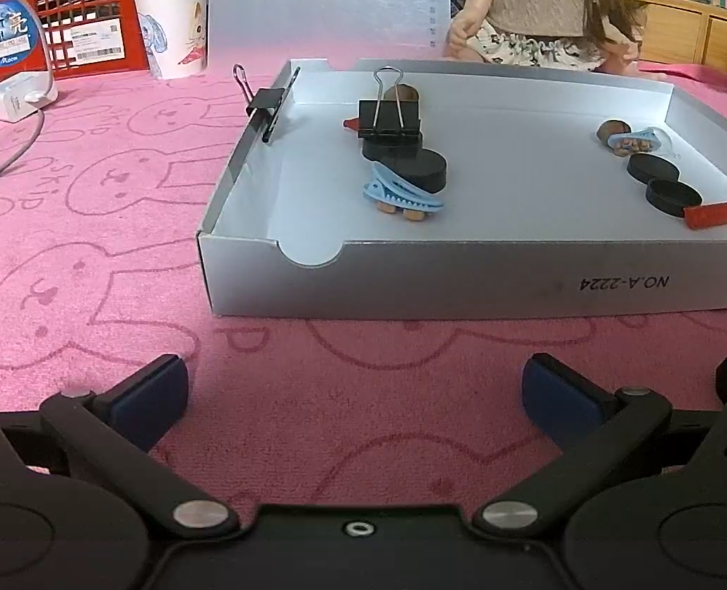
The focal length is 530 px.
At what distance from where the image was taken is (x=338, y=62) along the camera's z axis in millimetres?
343

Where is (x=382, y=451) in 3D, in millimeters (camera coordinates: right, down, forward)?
(5, 45, 147)

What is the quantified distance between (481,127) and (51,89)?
0.37 metres

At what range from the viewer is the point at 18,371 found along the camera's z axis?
16.1cm

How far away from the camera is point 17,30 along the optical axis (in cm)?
43.8

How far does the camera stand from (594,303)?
7.13 inches

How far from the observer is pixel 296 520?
0.209 feet

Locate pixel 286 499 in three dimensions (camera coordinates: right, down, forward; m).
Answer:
(-0.020, 0.055, 0.134)

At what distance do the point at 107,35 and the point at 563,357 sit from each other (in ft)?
1.72

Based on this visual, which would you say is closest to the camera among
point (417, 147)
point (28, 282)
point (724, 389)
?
point (724, 389)

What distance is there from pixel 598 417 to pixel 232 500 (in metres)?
0.10

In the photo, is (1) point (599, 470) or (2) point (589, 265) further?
(2) point (589, 265)

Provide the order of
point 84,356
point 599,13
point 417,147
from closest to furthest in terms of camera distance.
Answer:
point 84,356
point 417,147
point 599,13

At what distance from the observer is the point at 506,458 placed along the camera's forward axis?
0.14m

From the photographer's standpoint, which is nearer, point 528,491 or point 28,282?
point 528,491

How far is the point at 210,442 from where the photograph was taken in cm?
14.7

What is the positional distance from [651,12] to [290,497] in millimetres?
610

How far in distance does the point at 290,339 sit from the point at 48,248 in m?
0.14

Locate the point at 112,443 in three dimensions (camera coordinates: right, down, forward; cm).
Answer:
(-4.1, 2.6, 7.8)

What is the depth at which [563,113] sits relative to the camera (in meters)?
0.35

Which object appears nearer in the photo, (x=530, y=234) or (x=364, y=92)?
(x=530, y=234)

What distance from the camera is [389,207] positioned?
23.7 centimetres

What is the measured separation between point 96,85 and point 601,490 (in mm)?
531
